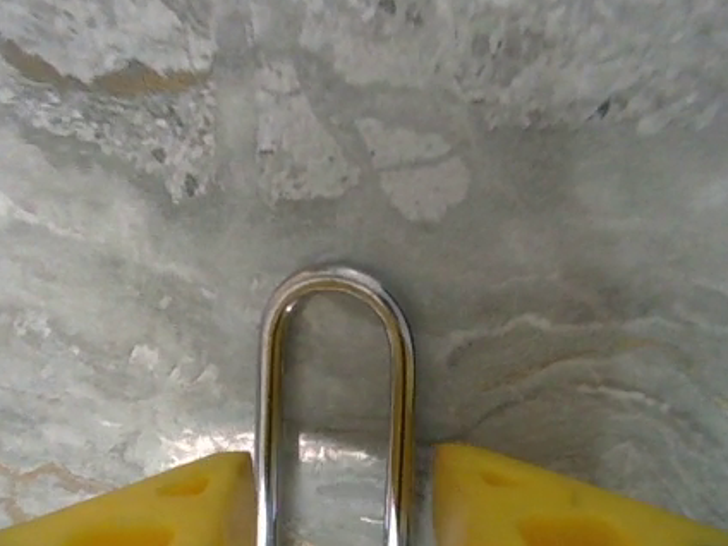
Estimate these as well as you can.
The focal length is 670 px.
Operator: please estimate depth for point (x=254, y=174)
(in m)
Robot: approx. 0.096 m
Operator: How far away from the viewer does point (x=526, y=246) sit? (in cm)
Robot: approx. 8.9 cm
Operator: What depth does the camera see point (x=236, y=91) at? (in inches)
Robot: approx. 3.7 in
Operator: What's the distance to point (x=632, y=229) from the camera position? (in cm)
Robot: approx. 8.5 cm
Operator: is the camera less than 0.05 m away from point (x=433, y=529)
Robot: no
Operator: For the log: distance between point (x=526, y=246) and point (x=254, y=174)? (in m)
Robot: approx. 0.039 m
